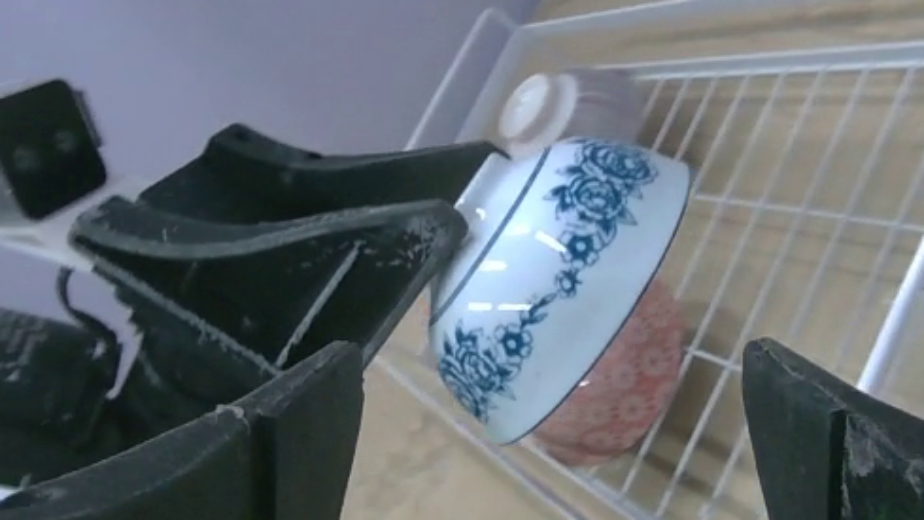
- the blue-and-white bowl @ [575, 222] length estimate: 94 millimetres
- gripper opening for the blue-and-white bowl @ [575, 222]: 54 millimetres
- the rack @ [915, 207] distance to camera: 375 millimetres
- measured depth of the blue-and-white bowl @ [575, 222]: 214 millimetres
